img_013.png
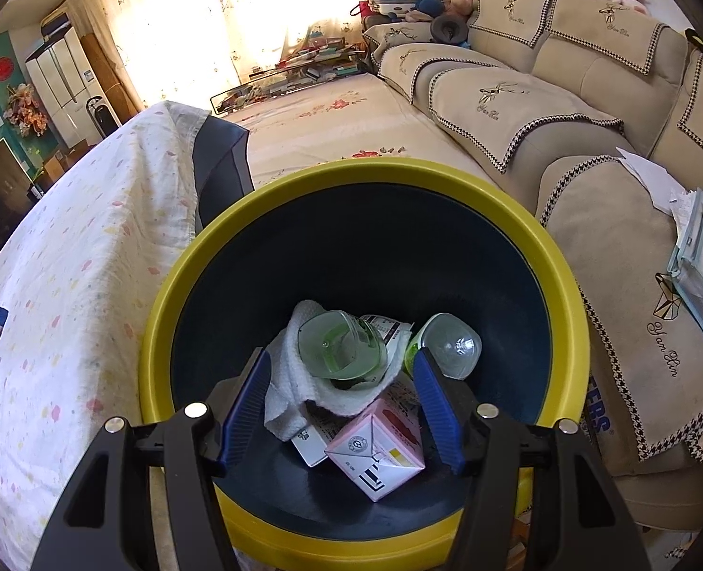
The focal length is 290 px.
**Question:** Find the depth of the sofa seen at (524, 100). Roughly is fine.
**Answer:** about 61 centimeters

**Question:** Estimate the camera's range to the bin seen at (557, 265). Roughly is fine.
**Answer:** about 12 centimeters

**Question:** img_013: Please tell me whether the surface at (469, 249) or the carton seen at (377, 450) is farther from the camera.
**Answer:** the surface at (469, 249)

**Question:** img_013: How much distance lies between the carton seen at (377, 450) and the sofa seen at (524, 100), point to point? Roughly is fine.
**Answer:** about 93 centimeters

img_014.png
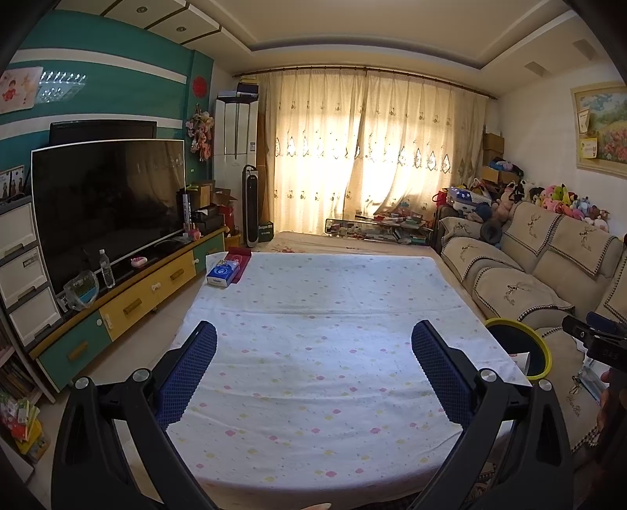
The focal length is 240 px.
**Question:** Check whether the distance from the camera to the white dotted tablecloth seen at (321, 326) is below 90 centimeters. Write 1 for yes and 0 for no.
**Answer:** 1

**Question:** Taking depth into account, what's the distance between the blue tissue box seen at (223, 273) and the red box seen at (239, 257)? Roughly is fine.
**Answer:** about 10 centimeters

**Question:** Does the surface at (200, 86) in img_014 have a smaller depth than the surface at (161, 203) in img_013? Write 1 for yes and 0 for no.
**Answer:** 0

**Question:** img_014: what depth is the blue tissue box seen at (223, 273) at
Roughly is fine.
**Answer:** about 53 centimeters

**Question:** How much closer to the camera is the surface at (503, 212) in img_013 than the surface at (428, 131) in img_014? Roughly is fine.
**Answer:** 230 centimeters

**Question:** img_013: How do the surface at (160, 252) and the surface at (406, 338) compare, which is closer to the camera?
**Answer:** the surface at (160, 252)

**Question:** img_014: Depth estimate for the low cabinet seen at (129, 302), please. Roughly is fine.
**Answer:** about 118 centimeters

